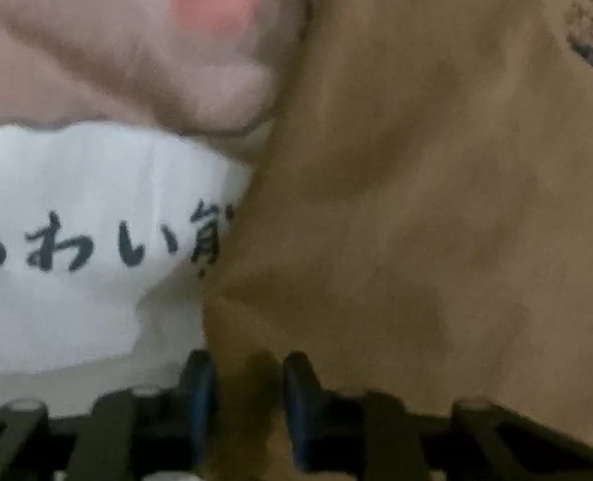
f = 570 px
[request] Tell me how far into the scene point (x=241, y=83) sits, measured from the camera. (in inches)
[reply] About 7.9 in
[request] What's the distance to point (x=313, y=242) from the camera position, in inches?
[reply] About 7.6 in
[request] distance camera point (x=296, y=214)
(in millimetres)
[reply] About 192 mm
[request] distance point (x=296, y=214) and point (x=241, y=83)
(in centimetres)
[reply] About 5.4 cm
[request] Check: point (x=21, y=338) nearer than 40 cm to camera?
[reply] Yes
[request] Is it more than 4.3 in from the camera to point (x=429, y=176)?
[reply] Yes
